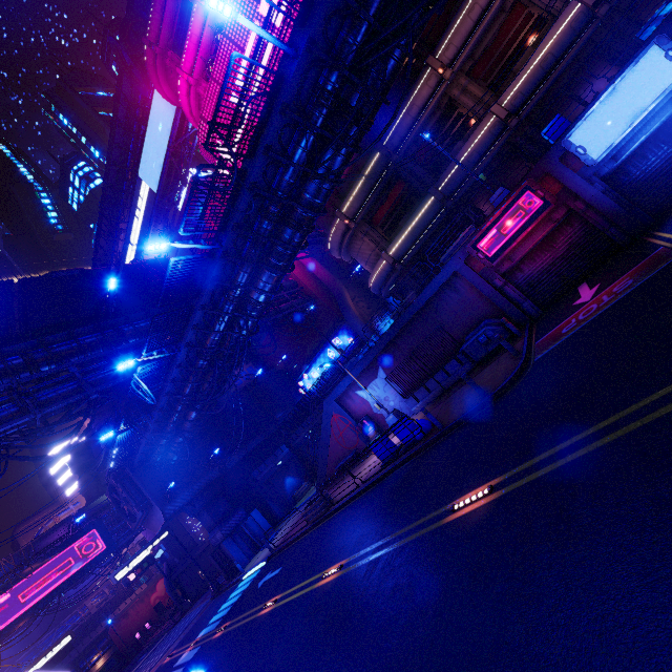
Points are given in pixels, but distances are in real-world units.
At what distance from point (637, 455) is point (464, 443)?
6.05m

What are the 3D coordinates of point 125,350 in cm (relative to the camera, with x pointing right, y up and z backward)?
(-1457, -98, -2325)

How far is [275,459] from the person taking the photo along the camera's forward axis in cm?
3550

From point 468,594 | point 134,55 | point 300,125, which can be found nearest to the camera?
point 468,594

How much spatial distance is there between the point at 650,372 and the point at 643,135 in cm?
1212

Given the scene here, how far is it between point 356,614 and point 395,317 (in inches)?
576

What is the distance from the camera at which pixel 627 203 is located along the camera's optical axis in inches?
526

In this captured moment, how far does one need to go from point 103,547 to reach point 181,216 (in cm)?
4166

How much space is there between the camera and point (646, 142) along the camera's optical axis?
42.0 ft

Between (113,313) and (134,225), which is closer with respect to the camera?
(113,313)

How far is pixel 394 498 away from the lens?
1192cm

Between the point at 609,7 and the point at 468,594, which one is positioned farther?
the point at 609,7

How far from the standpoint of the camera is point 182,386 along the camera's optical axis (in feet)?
76.2

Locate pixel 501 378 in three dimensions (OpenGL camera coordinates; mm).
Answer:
(6002, -1543, -12195)

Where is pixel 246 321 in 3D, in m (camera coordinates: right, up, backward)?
(-5.01, 0.79, -18.75)

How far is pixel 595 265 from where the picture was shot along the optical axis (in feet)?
48.1

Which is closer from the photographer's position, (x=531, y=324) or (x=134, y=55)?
(x=531, y=324)

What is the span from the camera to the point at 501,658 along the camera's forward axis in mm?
4062

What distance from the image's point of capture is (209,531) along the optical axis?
30.2m

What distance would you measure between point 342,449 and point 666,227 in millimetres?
20884

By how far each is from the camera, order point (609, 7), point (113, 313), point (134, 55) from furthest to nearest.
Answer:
1. point (134, 55)
2. point (113, 313)
3. point (609, 7)

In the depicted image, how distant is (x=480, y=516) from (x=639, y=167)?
15.0 metres

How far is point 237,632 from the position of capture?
1448 centimetres
